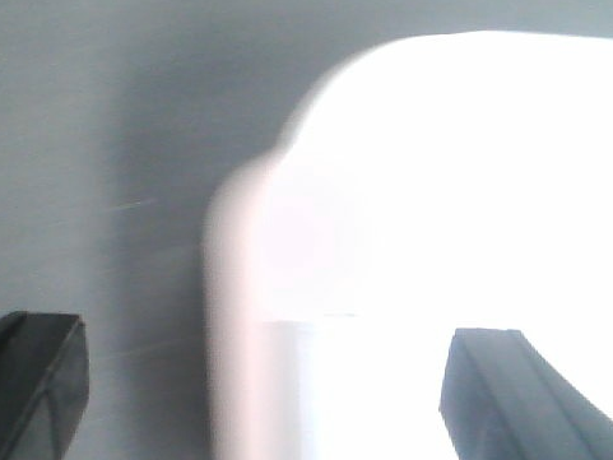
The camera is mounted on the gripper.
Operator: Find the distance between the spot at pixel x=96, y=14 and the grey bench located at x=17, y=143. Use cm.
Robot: 6.9cm.
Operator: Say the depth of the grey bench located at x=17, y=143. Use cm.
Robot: 27.1cm.
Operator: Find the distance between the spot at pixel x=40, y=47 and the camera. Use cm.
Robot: 27.5cm.
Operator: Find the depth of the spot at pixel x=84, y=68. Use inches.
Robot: 11.0in.
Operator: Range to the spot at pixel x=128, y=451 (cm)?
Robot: 27.5cm.
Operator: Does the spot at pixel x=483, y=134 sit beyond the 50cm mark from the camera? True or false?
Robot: False.
